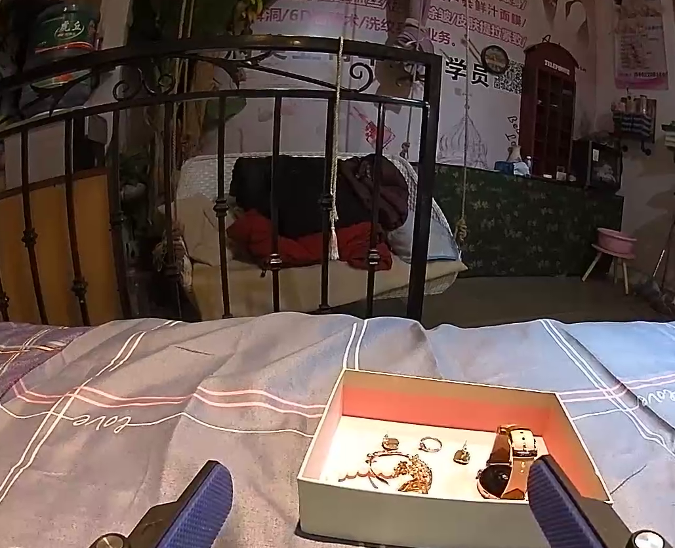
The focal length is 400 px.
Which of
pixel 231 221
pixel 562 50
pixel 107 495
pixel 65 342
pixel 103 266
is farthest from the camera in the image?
pixel 562 50

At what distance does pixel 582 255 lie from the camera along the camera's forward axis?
8.864 feet

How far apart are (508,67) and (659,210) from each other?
1619 millimetres

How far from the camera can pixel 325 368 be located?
41.8 cm

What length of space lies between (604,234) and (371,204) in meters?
2.025

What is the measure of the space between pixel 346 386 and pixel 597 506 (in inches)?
11.36

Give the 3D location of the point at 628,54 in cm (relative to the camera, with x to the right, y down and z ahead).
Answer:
(239.3, -210.6, 246.7)

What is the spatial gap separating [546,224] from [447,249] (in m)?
1.491

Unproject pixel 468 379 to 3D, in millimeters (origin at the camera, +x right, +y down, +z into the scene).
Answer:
(143, 113, 415)

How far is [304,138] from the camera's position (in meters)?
2.456

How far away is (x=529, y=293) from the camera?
91.33 inches

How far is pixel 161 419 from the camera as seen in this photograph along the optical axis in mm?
324

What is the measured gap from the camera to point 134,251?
1998mm

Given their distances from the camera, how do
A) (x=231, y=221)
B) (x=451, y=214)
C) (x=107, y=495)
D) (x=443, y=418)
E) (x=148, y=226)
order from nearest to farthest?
(x=107, y=495) < (x=443, y=418) < (x=231, y=221) < (x=148, y=226) < (x=451, y=214)

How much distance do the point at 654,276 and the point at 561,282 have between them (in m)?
0.824

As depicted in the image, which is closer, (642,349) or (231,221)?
(642,349)

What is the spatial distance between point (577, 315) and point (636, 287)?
1.034 m

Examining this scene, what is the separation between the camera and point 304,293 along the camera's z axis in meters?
1.374

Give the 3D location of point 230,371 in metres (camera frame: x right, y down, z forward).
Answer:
(-0.113, 0.098, 0.404)

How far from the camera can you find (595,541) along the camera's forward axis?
56 mm

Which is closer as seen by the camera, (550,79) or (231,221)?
(231,221)

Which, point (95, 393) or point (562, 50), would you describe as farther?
point (562, 50)

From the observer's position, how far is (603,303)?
221.6 centimetres
